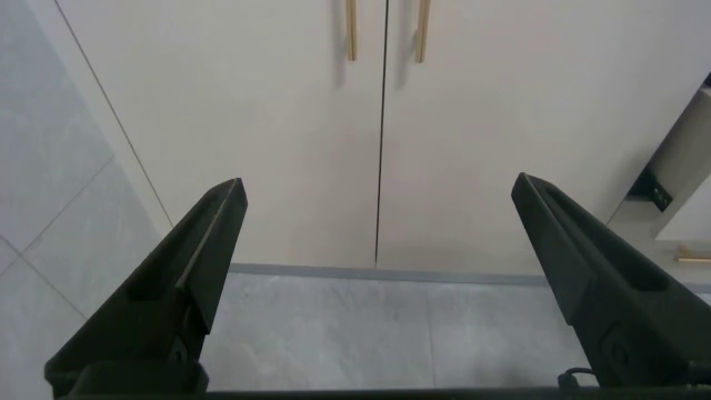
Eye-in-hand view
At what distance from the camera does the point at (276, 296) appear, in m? 0.839
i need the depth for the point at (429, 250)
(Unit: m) 0.703
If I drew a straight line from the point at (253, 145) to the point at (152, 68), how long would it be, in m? 0.166
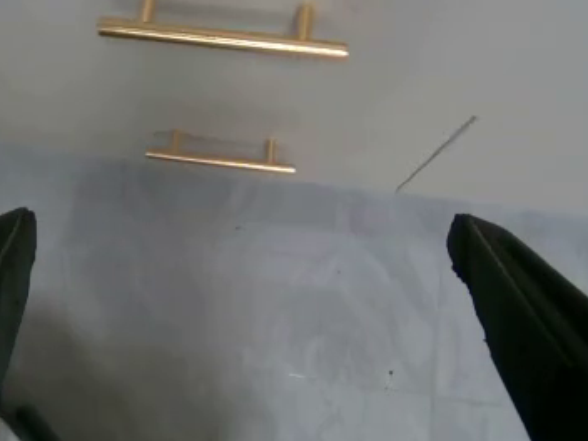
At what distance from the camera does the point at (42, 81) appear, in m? 0.442
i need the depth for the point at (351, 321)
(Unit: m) 0.739
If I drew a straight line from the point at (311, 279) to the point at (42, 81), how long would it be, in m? 0.424
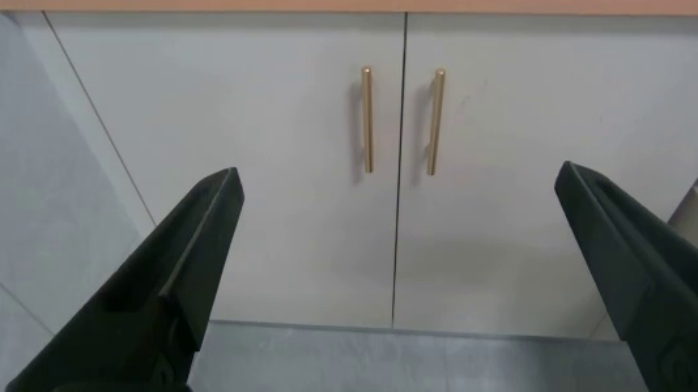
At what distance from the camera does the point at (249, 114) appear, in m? 0.546
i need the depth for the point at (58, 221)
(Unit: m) 0.571
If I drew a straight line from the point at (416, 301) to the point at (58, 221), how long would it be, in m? 0.583
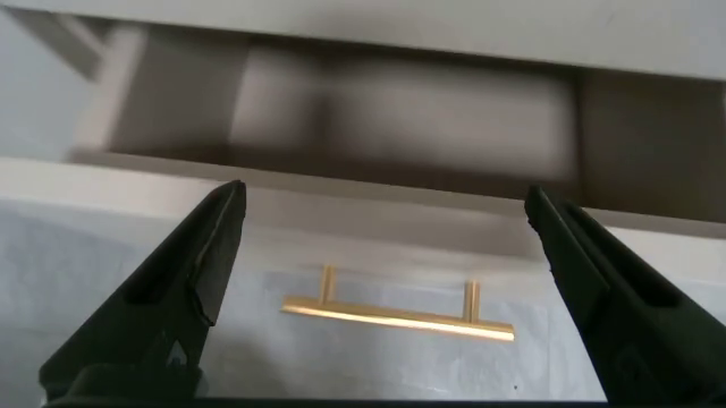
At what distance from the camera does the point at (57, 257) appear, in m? 0.681
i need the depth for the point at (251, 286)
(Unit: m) 0.651
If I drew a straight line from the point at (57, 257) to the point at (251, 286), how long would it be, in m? 0.369
